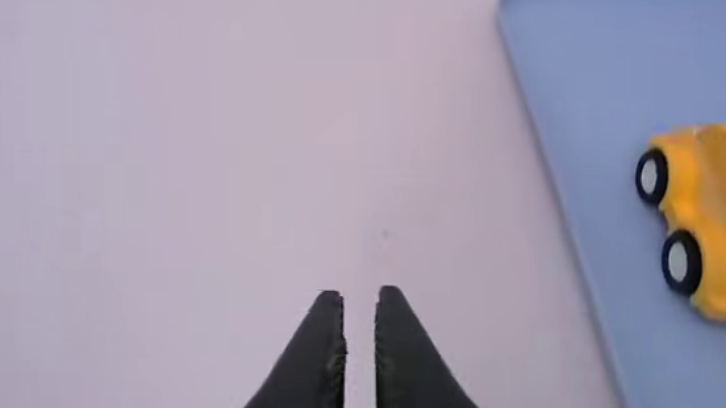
How far do the arm's fingertips sit from the blue tray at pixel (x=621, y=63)? A rough figure will do. Answer in a sentence. It measures 13 in.
Am I to the right of the yellow block vehicle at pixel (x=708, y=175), meaning I should slide left? No
What is the depth gap between the gripper fingertips and the yellow block vehicle, along the approach direction only? A rough figure will do. Tell me briefly. Roughly 5 in.
